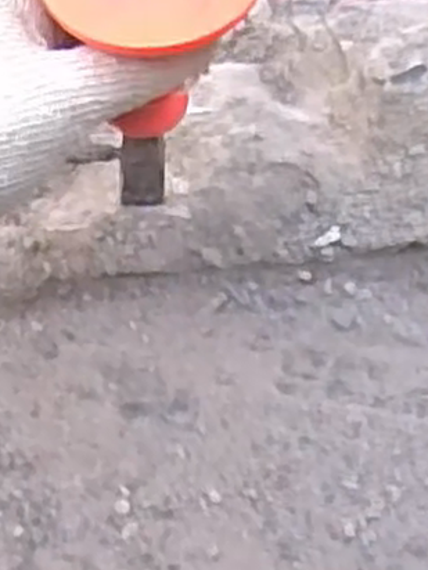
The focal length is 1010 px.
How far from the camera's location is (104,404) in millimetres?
487

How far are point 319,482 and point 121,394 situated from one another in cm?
10.3

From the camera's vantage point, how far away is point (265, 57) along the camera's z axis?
0.547m

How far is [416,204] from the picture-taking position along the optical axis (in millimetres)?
478

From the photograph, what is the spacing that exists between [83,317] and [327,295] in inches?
4.63

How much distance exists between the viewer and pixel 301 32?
0.542m

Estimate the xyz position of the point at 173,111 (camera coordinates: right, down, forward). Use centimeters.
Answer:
(-1.7, -7.0, 41.5)

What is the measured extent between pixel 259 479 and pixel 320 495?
30 mm

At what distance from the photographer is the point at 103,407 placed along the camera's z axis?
0.487 metres

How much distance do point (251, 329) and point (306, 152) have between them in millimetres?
88

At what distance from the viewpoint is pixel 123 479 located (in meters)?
0.483

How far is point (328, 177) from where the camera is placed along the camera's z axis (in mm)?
488

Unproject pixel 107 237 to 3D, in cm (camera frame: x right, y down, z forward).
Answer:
(-5.1, -2.3, 48.5)

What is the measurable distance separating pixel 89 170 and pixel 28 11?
184 millimetres

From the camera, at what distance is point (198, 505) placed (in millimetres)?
484

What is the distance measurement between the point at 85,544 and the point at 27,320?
11.2cm

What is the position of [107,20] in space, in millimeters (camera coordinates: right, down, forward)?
(-35, -87, 335)

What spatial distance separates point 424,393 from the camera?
49.0cm
